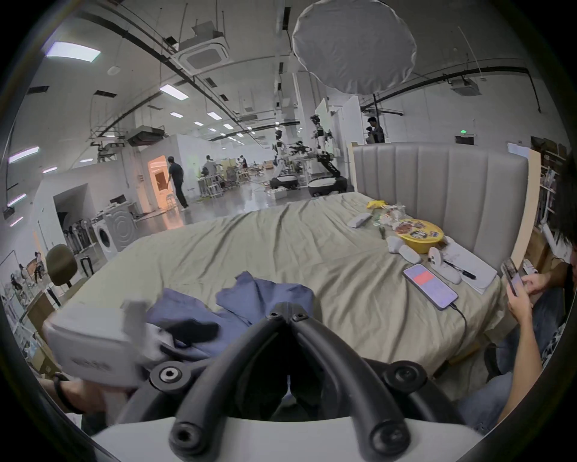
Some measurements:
How much distance separates the camera from the spot at pixel (173,213) in metres? Answer: I'd say 4.70 m.
The spot at pixel (276,260) — depth in metres? Answer: 0.58 m or so.
In this picture, how far from the camera is the spot at pixel (151,165) in metres? Answer: Somewhere near 5.60 m.
For this image, determine the depth of the spot at pixel (210,165). I need it in metres. Answer: That's 5.77 m.
Seen from the camera, which is farther off, the spot at pixel (377,151) or the spot at pixel (362,176)? Answer: The spot at pixel (362,176) sits farther back.
What's the depth of the spot at pixel (178,111) in this frame in metres? Answer: Around 5.32 m.
